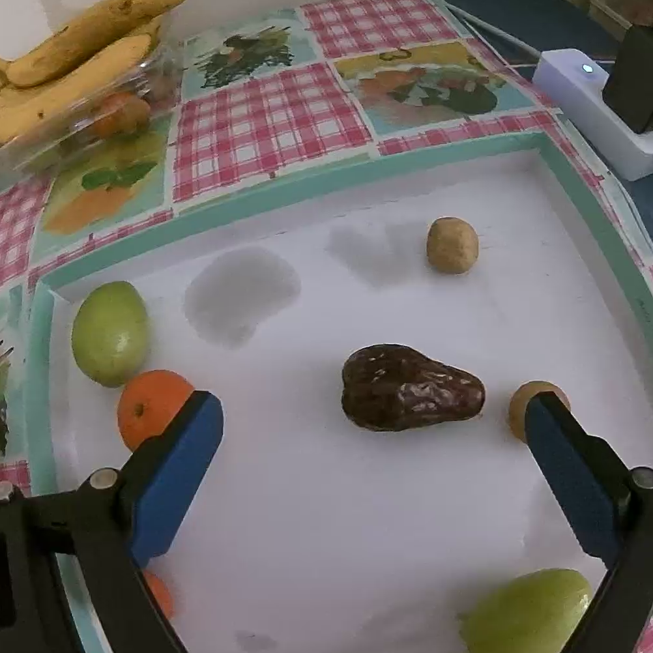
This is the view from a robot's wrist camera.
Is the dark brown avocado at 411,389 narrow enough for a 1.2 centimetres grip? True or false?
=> False.
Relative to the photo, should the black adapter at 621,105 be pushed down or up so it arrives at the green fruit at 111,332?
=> Down.
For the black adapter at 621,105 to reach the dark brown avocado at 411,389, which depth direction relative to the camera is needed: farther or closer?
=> Closer.
